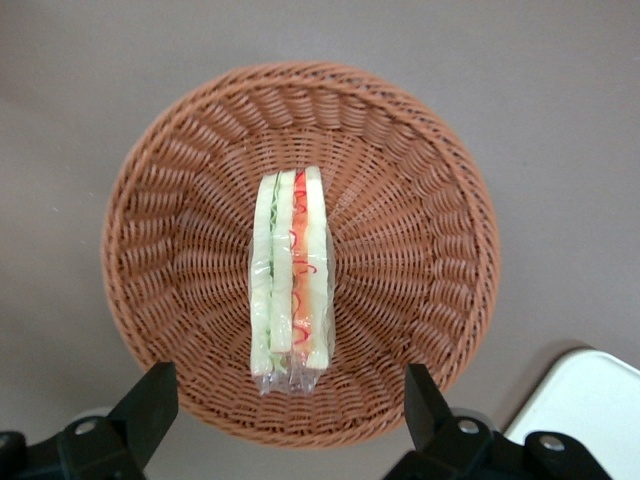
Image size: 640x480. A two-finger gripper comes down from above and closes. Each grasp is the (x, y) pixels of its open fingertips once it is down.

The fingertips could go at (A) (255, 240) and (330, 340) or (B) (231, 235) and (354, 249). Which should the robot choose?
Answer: B

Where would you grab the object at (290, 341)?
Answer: [[240, 275], [347, 269]]

